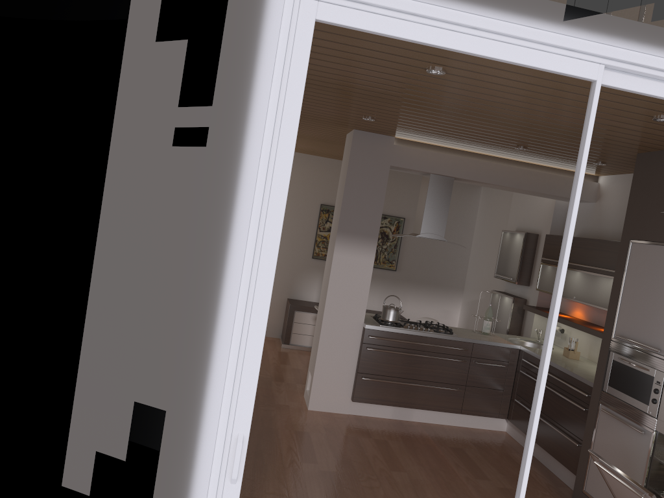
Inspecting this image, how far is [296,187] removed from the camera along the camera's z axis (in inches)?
325

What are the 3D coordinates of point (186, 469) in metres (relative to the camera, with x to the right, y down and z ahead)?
(-0.48, 0.73, 1.91)

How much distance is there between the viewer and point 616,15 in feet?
6.61

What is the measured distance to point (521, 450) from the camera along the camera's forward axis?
17.6 ft

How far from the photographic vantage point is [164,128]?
1822 millimetres

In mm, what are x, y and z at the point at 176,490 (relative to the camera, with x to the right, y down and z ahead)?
(-519, 804, 1913)

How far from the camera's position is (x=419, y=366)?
5.56 meters

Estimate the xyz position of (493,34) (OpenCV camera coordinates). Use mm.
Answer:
(554, -739, 1977)

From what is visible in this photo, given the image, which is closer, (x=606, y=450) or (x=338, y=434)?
(x=606, y=450)

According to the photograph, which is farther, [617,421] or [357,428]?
[357,428]

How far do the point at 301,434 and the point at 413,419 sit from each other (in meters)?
1.34

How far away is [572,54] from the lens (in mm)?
2023

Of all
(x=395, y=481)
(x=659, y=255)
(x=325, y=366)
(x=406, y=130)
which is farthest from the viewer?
(x=325, y=366)

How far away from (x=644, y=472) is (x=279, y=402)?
3136mm

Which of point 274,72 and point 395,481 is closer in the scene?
point 274,72

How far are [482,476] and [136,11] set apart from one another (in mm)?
4220

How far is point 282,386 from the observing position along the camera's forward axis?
6106mm

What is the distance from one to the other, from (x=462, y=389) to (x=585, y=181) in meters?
2.41

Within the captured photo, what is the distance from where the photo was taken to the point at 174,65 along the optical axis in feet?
5.94

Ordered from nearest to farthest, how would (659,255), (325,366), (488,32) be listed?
(488,32) < (659,255) < (325,366)

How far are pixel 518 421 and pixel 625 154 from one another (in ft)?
8.71

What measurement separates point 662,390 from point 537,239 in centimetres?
294

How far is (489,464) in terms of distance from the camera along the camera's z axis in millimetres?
4886
